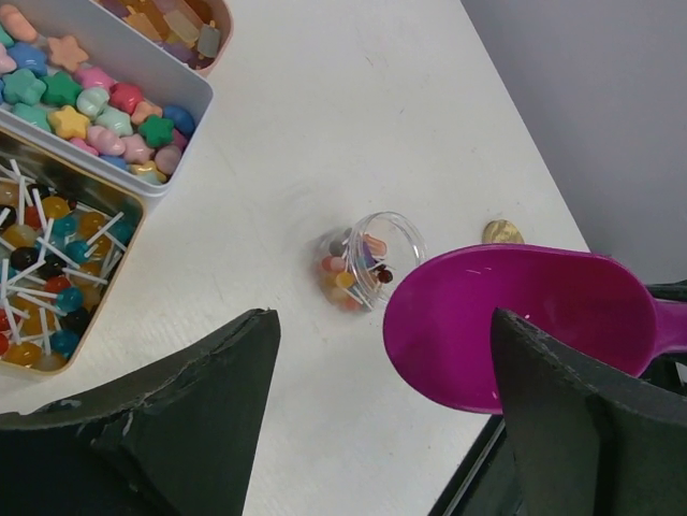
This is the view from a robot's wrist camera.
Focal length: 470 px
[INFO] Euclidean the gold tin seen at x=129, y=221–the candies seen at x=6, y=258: 6.8 cm
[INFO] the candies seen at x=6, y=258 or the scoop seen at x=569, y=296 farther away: the candies
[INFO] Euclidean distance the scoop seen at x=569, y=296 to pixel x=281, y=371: 25.8 cm
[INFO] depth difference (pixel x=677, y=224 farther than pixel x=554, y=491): 64.2 cm
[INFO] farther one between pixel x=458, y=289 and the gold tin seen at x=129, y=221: the gold tin seen at x=129, y=221
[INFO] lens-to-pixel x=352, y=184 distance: 47.9 cm
